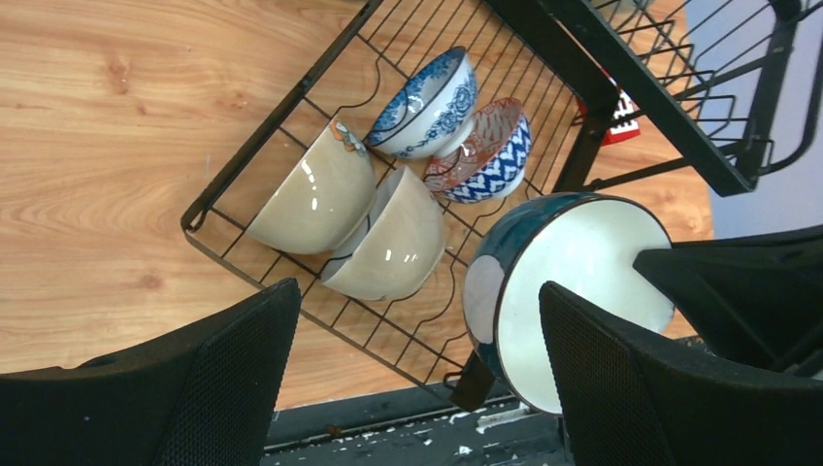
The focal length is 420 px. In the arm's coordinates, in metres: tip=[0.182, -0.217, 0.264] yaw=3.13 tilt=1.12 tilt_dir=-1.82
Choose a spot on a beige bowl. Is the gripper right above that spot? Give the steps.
Beige bowl: at (315, 209)
Where the gripper would land: (292, 303)
Gap right in the image ≈ -0.009 m (as if seen from straight overhead; perspective puts the point's pixel right of the landing spot)
Gap up in the image ≈ 0.060 m
Image right, in the arm's axes = (cos(yaw), sin(yaw)) = (cos(3.13), sin(3.13)) = (-1.000, 0.012)
Image up, in the arm's axes = (-sin(yaw), cos(yaw)) = (-0.012, -1.000)
Move = gap right × image right + gap up × image up = -0.009 × (-1.000, 0.012) + 0.060 × (-0.012, -1.000) = (0.008, -0.060) m
Goal = tip + move = (0.182, -0.217) + (0.008, -0.060) = (0.190, -0.277) m
Length of the move = √(0.008² + (-0.060)²) = 0.061 m
Lined up (within 0.02 m)? 0.061 ≥ 0.02, so no
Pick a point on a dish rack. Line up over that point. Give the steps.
Dish rack: at (536, 67)
Where the gripper would land: (292, 303)
Gap right in the image ≈ 0.261 m
Gap up in the image ≈ 0.292 m
Image right, in the arm's axes = (cos(yaw), sin(yaw)) = (cos(3.13), sin(3.13)) = (-1.000, 0.012)
Image up, in the arm's axes = (-sin(yaw), cos(yaw)) = (-0.012, -1.000)
Move = gap right × image right + gap up × image up = 0.261 × (-1.000, 0.012) + 0.292 × (-0.012, -1.000) = (-0.265, -0.289) m
Goal = tip + move = (0.182, -0.217) + (-0.265, -0.289) = (-0.083, -0.506) m
Length of the move = √((-0.265)² + (-0.289)²) = 0.392 m
Lined up before moving (within 0.02 m)? 0.392 ≥ 0.02, so no
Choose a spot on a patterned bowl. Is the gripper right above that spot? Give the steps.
Patterned bowl: at (421, 128)
Where the gripper would land: (292, 303)
Gap right in the image ≈ 0.070 m
Gap up in the image ≈ 0.138 m
Image right, in the arm's axes = (cos(yaw), sin(yaw)) = (cos(3.13), sin(3.13)) = (-1.000, 0.012)
Image up, in the arm's axes = (-sin(yaw), cos(yaw)) = (-0.012, -1.000)
Move = gap right × image right + gap up × image up = 0.070 × (-1.000, 0.012) + 0.138 × (-0.012, -1.000) = (-0.072, -0.137) m
Goal = tip + move = (0.182, -0.217) + (-0.072, -0.137) = (0.110, -0.354) m
Length of the move = √((-0.072)² + (-0.137)²) = 0.155 m
Lined up (within 0.02 m)? 0.155 ≥ 0.02, so no
